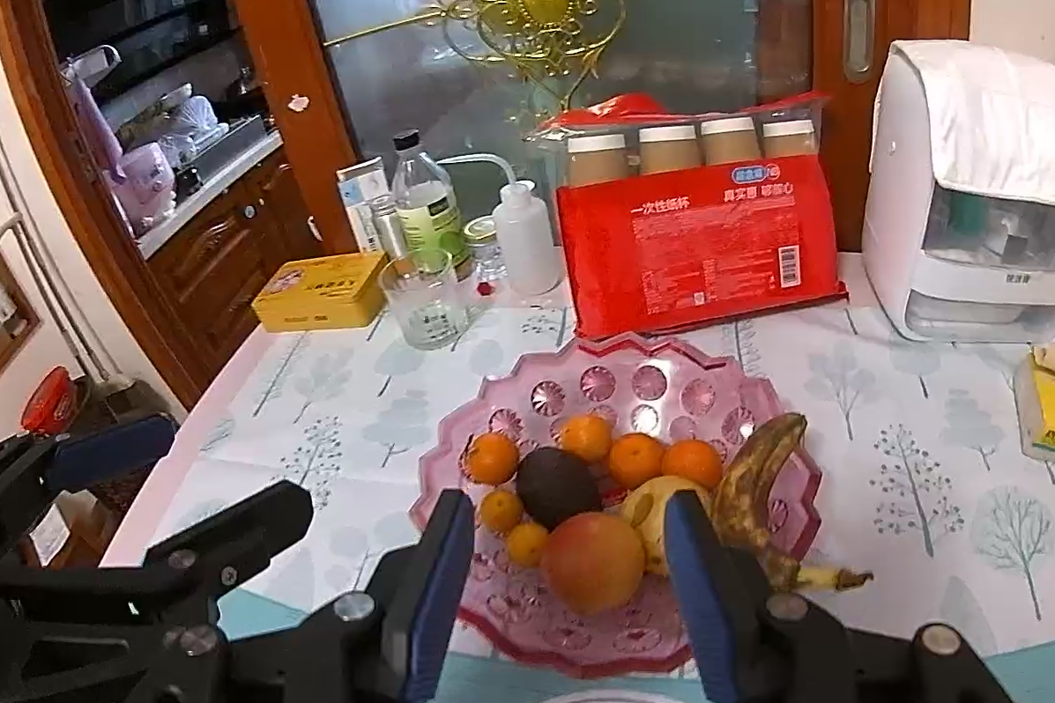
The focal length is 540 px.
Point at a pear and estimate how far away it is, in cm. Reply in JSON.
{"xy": [646, 506], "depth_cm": 34.1}
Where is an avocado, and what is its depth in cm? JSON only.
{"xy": [558, 485], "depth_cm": 36.7}
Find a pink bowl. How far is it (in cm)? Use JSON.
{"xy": [620, 391], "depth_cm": 44.9}
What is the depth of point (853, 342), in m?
0.498
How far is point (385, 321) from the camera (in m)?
0.637
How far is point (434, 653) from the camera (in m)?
0.079
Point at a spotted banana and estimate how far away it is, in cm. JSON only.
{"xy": [756, 492], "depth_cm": 31.6}
